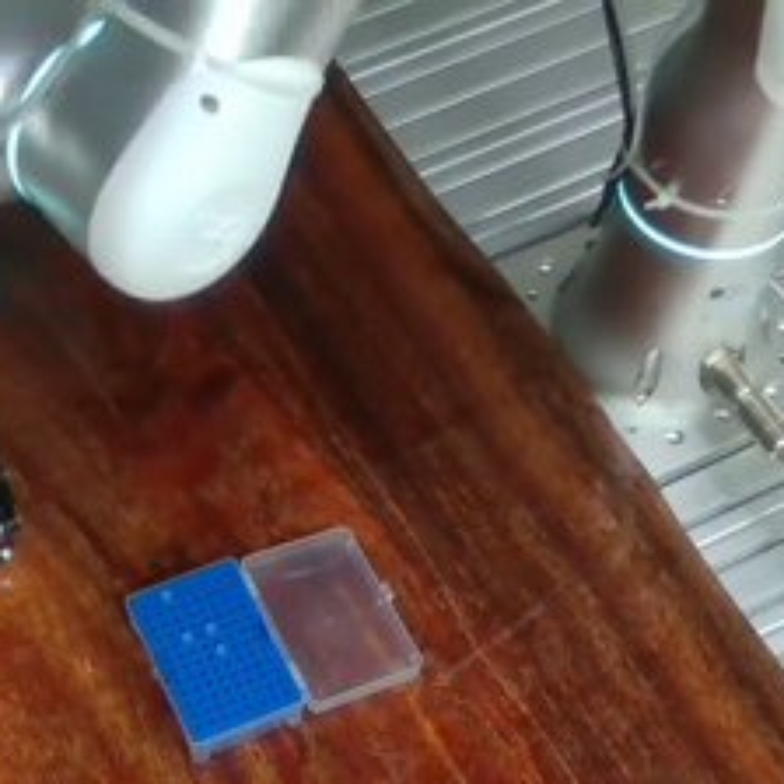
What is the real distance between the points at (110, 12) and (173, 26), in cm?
6.1
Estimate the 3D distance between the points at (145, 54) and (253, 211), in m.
0.084
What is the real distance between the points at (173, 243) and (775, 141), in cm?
47.5
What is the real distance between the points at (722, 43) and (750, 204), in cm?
12.3
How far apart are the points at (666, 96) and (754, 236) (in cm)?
11.8
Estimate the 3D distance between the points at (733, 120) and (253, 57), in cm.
43.7
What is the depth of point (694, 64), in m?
0.973
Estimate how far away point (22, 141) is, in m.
0.704
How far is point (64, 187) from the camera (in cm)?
69.3
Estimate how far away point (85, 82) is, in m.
0.680
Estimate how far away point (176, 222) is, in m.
0.683
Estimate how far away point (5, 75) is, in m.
0.686
